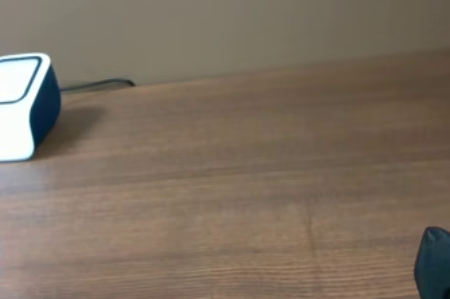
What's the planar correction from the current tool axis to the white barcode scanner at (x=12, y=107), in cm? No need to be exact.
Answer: 22 cm to the left and 15 cm down
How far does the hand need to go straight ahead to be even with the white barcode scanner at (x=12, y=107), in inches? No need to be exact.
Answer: 14 in
